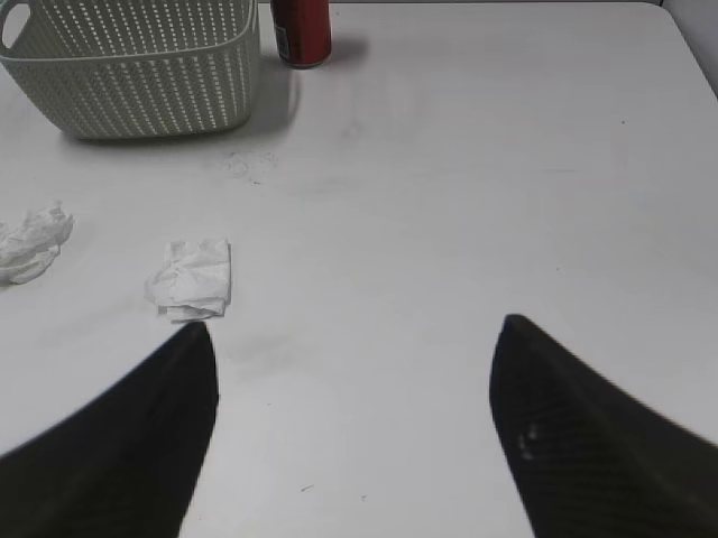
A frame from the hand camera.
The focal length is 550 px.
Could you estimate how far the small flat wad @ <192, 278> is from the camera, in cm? about 38.4 centimeters
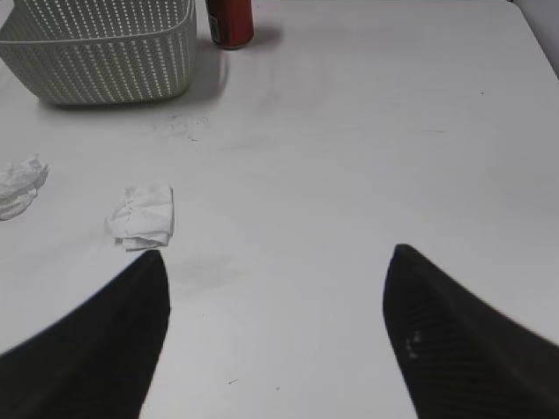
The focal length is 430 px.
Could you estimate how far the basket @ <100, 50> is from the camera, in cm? about 41.1 centimeters
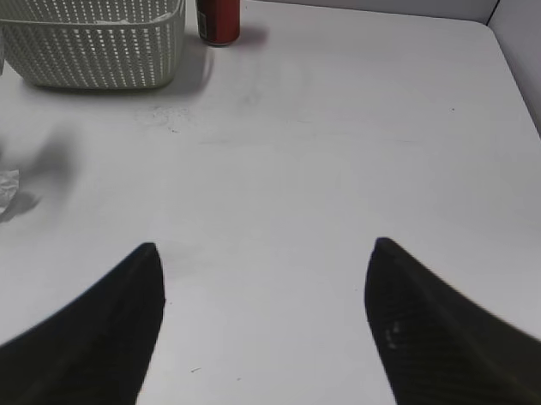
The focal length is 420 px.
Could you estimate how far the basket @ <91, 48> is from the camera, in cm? about 41.8 centimeters
